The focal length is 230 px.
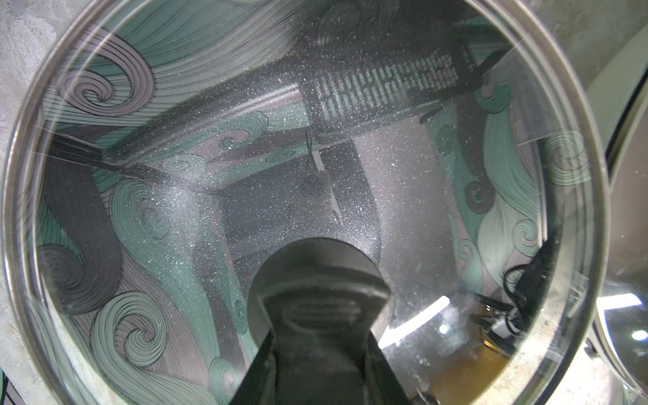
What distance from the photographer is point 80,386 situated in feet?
0.463

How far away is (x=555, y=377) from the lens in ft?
0.508

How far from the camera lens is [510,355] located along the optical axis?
0.174 m

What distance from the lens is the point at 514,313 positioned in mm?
183

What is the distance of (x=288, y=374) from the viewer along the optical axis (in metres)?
0.073

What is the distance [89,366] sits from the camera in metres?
0.151

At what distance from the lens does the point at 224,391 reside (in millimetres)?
182

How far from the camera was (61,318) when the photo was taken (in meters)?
0.148
